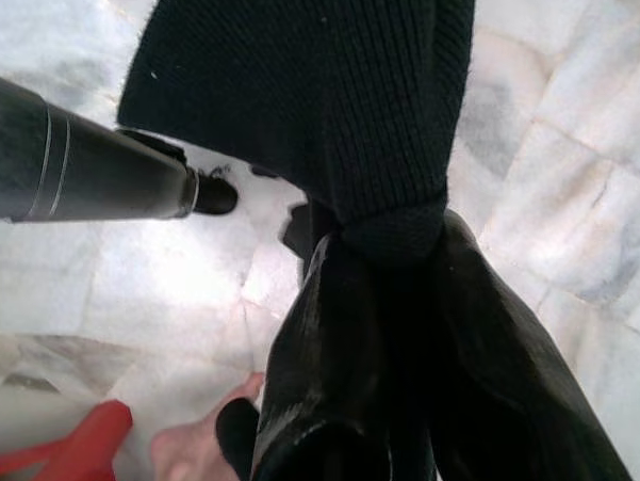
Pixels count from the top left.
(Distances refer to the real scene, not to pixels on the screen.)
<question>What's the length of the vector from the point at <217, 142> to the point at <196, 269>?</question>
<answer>Somewhere around 29.8 inches.</answer>
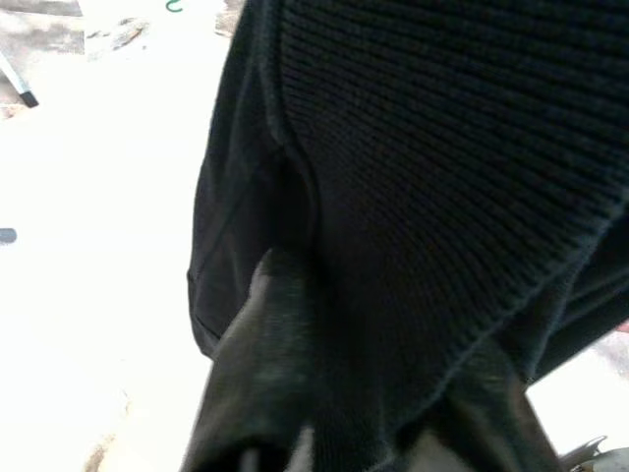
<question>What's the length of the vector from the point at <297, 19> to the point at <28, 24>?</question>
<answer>Somewhere around 51.1 inches.</answer>
